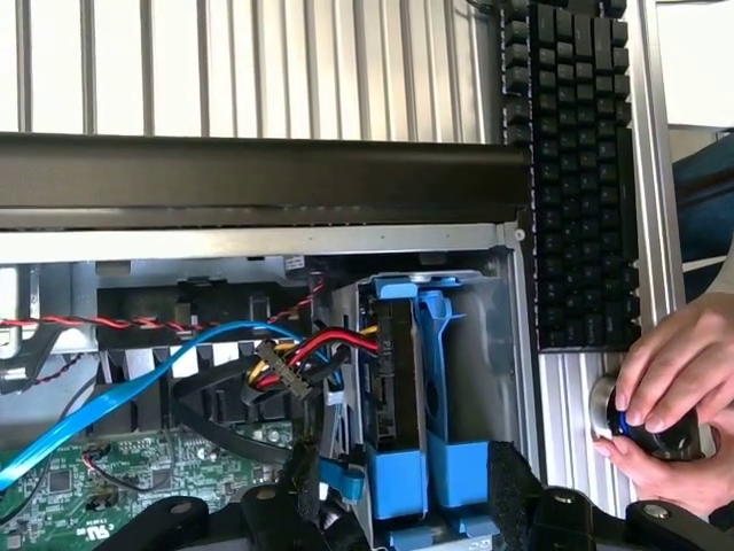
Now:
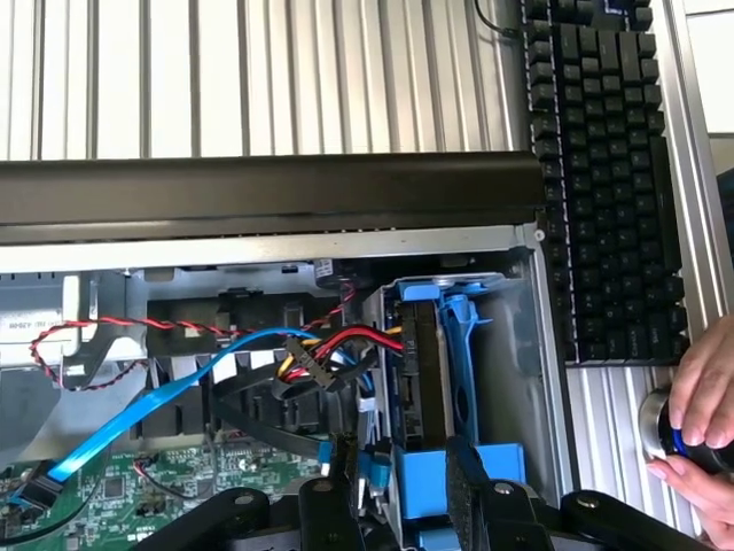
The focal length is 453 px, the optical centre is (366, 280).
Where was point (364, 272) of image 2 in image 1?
[337, 265]
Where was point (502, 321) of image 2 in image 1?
[475, 316]
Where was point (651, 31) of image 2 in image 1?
[624, 19]
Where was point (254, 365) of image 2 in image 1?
[217, 360]
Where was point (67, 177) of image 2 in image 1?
[4, 153]
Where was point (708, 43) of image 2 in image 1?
[670, 33]
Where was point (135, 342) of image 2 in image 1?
[84, 335]
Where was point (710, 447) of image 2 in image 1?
[650, 431]
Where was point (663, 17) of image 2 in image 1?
[635, 6]
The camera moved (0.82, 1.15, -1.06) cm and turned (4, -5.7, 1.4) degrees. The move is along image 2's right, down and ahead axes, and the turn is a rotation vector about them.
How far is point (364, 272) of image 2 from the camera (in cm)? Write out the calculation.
Same point in image 1: (337, 265)
Lens distortion: small
With the camera's turn undone = (337, 265) rotated by (-4, 5.7, -1.4) degrees = (382, 297)
Shift in y = 297 - 272 = 25 px
Pixels from centre = 297 - 280 = 17 px
Depth = (focal length * move down - pixels from centre * move ahead) / shift = (453 * 1.15 - 17 * (-1.06)) / 25 = (520.95 - (-18.02)) / 25 = 538.97 / 25 = 21.6 cm
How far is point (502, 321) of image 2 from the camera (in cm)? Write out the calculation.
Same point in image 1: (475, 316)
Lens distortion: small
With the camera's turn undone = (475, 316) rotated by (-4, 5.7, -1.4) degrees = (526, 346)
Shift in y = 346 - 321 = 25 px
Pixels from centre = 346 - 280 = 66 px
Depth = (focal length * move down - pixels from centre * move ahead) / shift = (453 * 1.15 - 66 * (-1.06)) / 25 = (520.95 - (-69.96)) / 25 = 590.91 / 25 = 23.6 cm
